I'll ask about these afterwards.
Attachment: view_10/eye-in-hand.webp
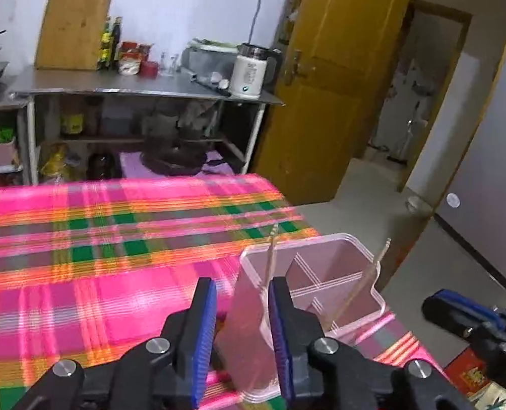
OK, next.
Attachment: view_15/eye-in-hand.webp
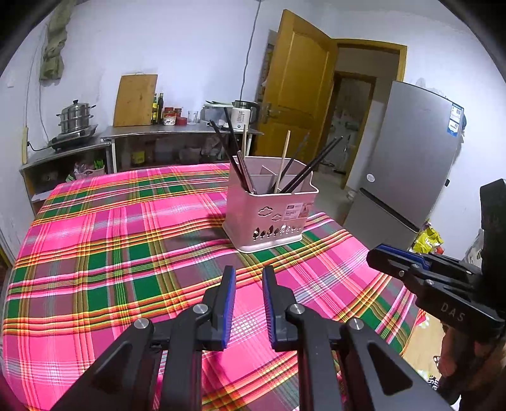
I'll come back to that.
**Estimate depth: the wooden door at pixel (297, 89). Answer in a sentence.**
The wooden door at pixel (297, 89) sits about 57 inches away.

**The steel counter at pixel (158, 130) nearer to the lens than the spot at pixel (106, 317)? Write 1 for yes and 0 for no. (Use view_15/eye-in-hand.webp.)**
0

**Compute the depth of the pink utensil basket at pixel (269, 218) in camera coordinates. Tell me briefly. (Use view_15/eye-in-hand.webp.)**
12 inches, roughly.

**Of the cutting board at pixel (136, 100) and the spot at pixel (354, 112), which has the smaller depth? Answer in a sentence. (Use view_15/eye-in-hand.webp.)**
The cutting board at pixel (136, 100) is closest.

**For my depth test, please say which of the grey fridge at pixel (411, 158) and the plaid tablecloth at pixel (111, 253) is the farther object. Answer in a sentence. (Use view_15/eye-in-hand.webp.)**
The grey fridge is the more distant one.

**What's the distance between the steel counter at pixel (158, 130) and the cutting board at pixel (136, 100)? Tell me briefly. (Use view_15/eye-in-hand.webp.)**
Close to 17 inches.

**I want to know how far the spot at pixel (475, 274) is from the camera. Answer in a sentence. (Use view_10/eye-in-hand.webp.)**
The depth is 36 inches.

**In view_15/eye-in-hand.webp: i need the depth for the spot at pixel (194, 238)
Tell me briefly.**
Roughly 13 inches.

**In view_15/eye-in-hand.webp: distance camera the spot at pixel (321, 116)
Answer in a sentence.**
That's 70 inches.

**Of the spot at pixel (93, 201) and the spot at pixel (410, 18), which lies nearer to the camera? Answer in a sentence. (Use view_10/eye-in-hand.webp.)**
The spot at pixel (93, 201) is closest.

